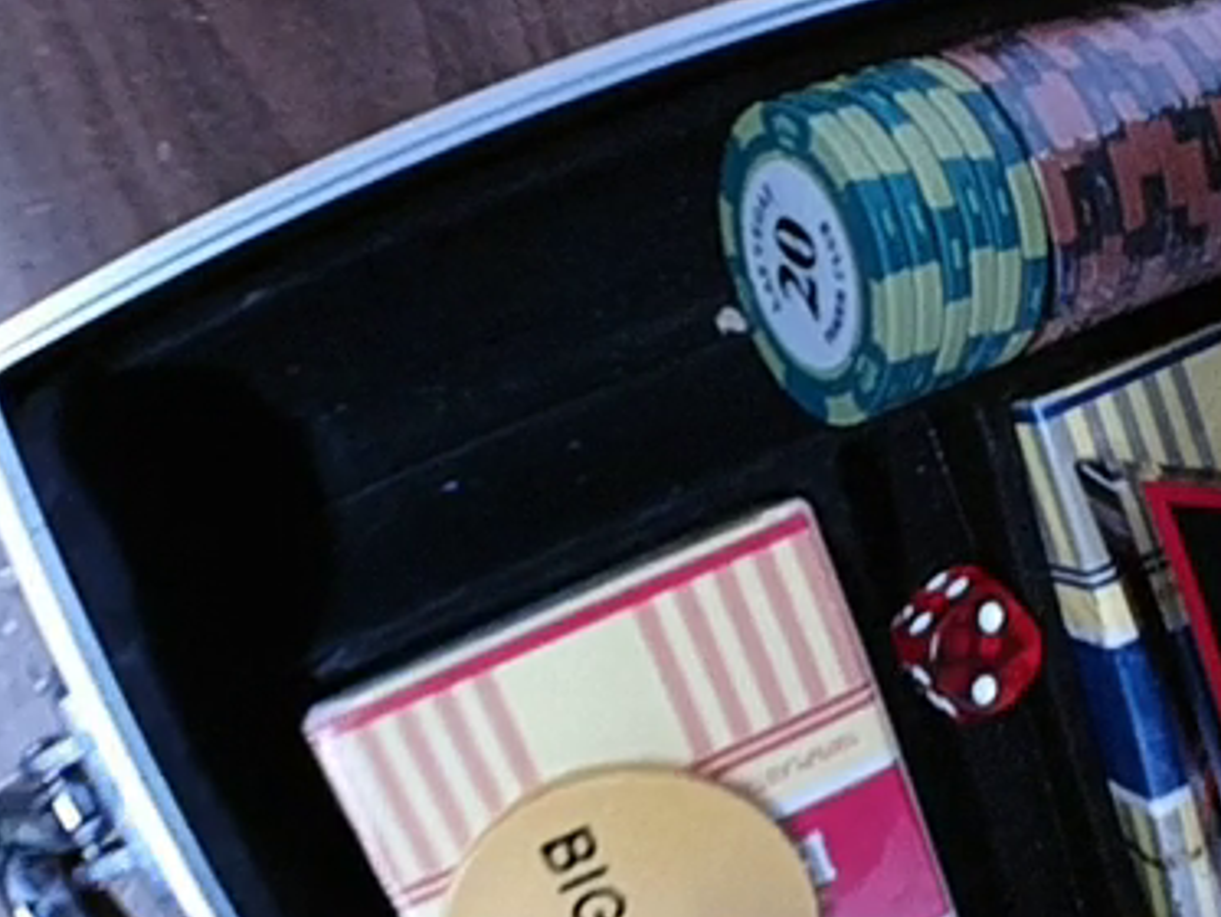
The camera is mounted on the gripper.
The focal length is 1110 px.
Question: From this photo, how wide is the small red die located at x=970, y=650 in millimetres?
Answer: Something like 19 millimeters.

